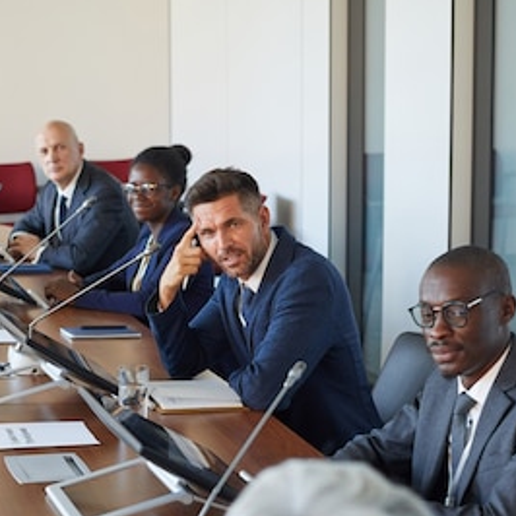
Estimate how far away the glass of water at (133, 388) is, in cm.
389.7
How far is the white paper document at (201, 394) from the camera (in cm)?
409.8
